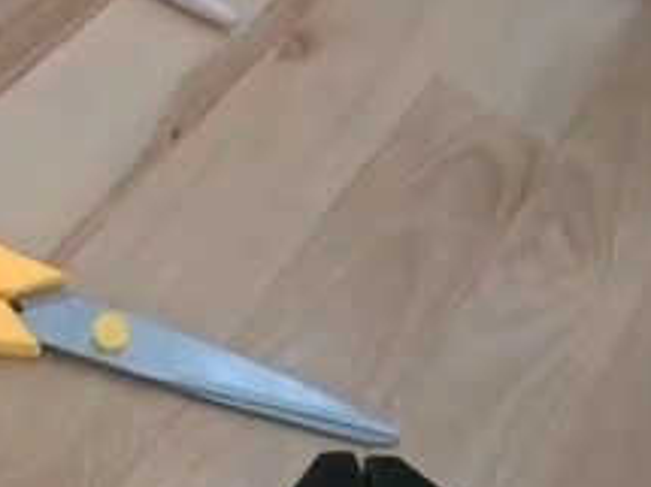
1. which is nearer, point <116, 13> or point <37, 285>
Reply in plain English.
Should be point <37, 285>.
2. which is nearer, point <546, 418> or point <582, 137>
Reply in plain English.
Should be point <546, 418>.
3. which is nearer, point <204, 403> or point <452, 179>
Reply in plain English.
Should be point <204, 403>.
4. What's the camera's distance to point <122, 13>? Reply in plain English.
It's 304 millimetres away.
